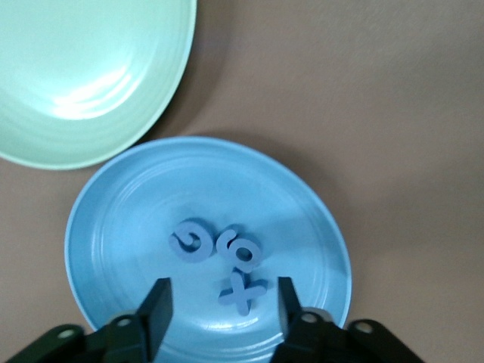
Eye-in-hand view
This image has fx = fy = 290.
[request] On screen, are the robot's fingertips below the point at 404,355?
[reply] no
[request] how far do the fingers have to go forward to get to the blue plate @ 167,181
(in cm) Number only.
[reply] 5
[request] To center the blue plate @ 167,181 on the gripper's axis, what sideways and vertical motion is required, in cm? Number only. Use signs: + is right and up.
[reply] -4, 6
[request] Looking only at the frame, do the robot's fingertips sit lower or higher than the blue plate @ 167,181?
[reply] lower
